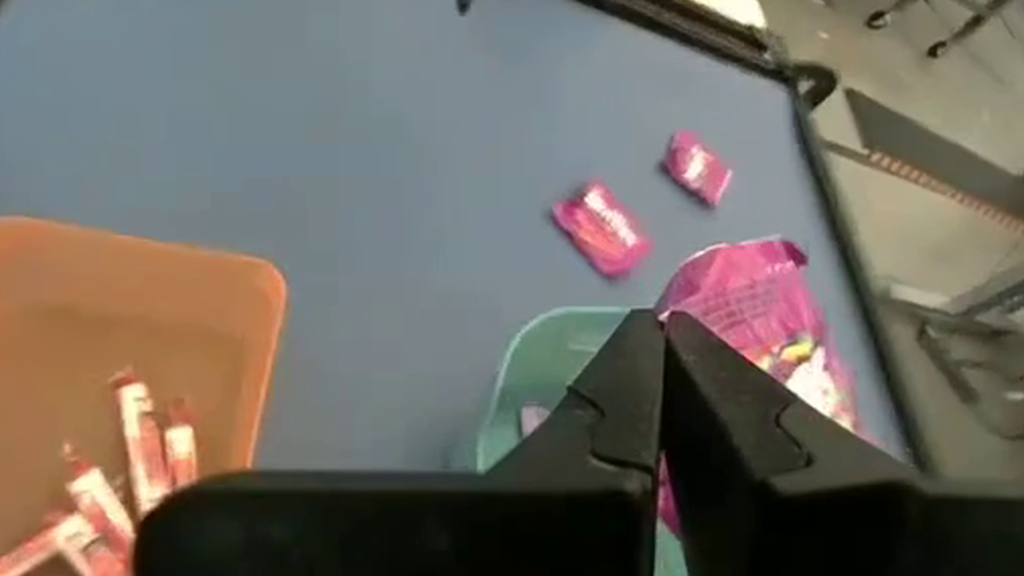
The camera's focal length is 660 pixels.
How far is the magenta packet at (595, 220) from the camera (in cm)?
55.4
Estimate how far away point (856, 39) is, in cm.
347.5
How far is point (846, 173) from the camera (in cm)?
264.3
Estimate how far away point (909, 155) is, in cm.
302.9
